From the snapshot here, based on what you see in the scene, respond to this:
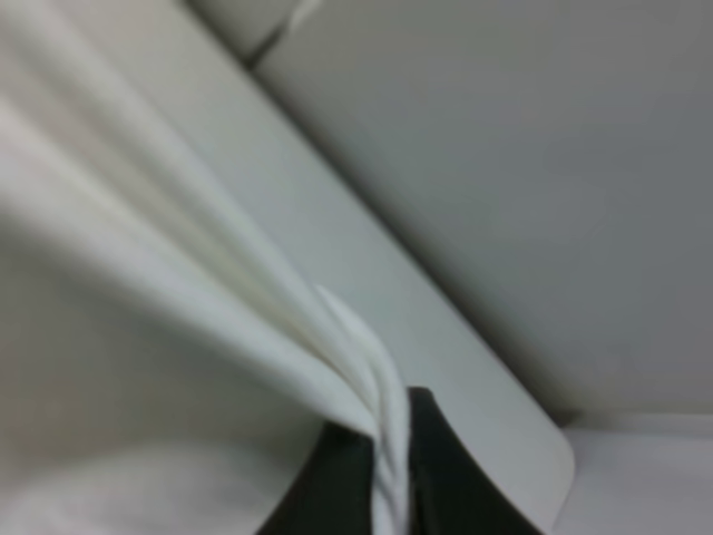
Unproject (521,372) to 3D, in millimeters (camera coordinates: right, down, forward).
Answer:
(159, 95, 636)

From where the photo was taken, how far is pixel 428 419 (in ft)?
0.34

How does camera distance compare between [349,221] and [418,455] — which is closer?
[418,455]

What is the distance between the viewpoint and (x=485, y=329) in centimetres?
61.1

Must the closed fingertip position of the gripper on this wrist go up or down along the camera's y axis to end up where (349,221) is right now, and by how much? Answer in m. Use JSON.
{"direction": "up", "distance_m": 0.072}

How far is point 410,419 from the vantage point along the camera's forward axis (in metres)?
0.10

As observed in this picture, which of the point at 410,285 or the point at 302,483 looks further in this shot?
the point at 410,285

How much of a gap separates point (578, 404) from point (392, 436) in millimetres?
568

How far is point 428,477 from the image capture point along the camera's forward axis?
8.8cm

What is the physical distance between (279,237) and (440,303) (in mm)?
164

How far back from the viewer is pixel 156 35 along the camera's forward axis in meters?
0.49

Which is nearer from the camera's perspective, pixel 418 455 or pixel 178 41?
pixel 418 455

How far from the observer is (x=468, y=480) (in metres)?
0.09

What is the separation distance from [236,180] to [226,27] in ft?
0.37

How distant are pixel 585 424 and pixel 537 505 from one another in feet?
0.33

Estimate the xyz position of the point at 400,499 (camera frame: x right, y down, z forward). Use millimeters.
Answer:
(7, 34, 101)

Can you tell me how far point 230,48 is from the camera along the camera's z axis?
51.7 cm

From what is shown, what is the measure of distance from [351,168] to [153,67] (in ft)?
0.54

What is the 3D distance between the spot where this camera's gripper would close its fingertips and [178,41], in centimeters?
45.1

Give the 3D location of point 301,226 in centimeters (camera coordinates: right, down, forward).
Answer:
(-4.1, -3.5, 52.3)

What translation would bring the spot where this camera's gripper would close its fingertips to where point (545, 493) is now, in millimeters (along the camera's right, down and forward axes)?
(165, 165, 480)

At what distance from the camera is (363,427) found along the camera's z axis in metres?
0.10

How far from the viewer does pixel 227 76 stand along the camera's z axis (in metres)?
0.52

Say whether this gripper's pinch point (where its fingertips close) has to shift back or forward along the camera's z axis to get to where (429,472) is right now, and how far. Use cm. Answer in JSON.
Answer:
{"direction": "back", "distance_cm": 3.1}

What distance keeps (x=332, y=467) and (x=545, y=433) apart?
0.57 m
